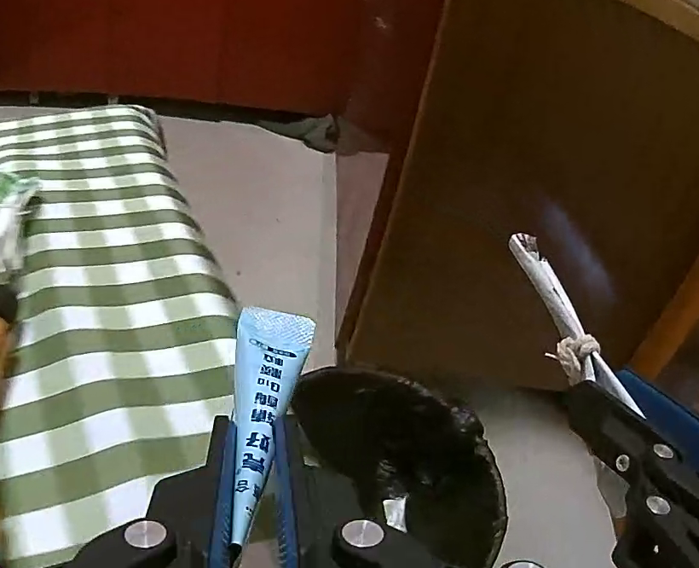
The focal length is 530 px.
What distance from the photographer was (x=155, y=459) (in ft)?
0.488

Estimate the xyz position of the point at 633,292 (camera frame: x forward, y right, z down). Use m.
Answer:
(0.814, 0.494, 0.009)

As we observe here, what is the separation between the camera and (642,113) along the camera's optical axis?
61.8cm

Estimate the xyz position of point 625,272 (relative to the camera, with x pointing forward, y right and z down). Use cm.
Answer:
(79.0, 46.1, -2.3)

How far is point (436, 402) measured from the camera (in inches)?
18.09

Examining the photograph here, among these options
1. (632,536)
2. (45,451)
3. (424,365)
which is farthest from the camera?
(424,365)

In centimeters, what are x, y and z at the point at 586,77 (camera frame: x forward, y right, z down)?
(59.0, 31.1, -26.1)

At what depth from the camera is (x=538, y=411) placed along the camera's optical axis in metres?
1.014

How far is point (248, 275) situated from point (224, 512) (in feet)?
3.517

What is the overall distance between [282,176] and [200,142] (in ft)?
1.041

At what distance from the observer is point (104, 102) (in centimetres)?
166.5

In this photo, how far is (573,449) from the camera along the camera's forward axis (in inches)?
37.59

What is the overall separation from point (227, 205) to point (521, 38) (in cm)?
94.0

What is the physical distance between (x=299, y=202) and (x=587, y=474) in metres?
0.981

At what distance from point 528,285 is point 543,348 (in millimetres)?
158

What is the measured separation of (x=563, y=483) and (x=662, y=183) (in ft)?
1.823

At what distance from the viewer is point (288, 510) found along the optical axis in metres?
0.088

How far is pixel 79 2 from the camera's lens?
4.555 feet

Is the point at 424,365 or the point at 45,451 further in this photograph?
the point at 424,365

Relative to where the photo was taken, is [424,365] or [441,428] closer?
[441,428]

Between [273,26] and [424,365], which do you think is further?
[273,26]

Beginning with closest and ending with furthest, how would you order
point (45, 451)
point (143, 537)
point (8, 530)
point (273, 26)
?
point (143, 537) → point (8, 530) → point (45, 451) → point (273, 26)

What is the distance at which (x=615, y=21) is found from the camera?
0.539 meters
